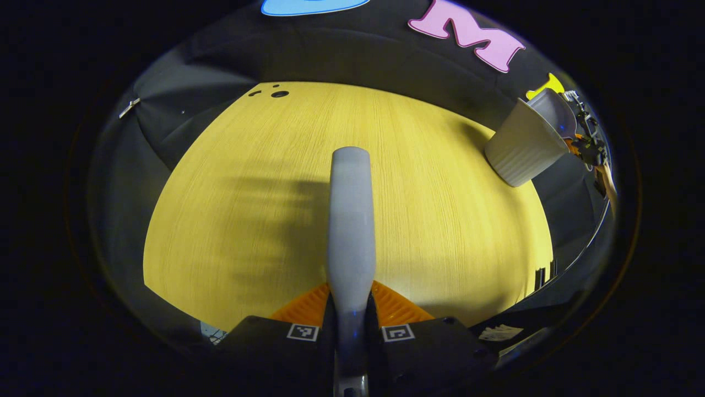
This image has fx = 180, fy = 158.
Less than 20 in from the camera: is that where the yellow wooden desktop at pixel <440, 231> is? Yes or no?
yes
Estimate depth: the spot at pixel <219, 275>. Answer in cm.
17.5 cm
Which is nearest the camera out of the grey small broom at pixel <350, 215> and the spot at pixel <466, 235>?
the grey small broom at pixel <350, 215>
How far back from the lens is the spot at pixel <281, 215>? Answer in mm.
240 mm
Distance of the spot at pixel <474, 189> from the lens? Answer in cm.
33.1 cm
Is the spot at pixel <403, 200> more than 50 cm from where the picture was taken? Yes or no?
no
